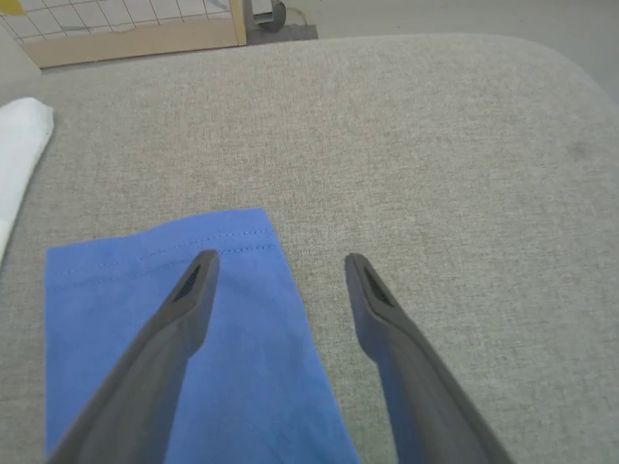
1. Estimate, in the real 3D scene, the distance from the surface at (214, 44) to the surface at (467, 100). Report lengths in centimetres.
64.2 cm
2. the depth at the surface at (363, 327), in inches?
3.8 in
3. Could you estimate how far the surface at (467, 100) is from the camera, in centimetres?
18.9 cm
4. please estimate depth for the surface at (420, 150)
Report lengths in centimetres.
17.1 cm
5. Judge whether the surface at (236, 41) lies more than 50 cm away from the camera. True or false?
true
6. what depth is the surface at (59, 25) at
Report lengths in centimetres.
55.5 cm
